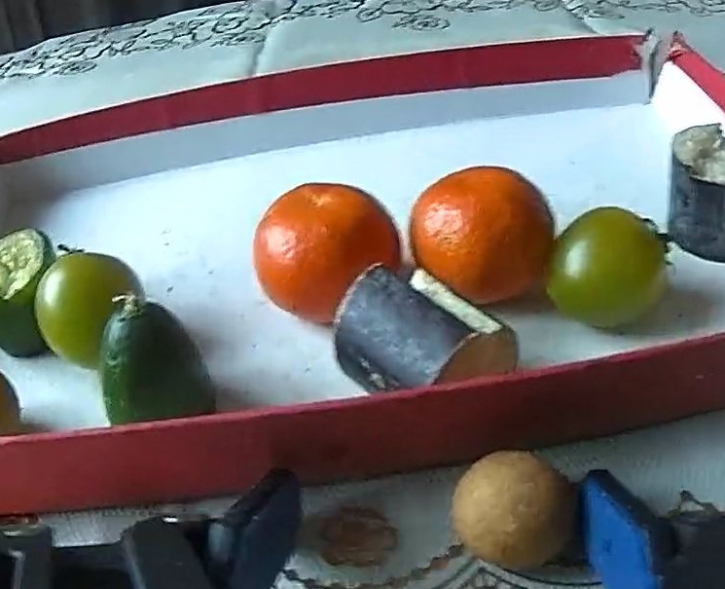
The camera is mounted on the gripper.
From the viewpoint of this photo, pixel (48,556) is nine centimetres away.
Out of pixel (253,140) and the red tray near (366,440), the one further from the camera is pixel (253,140).
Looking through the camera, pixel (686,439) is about seventeen centimetres away.
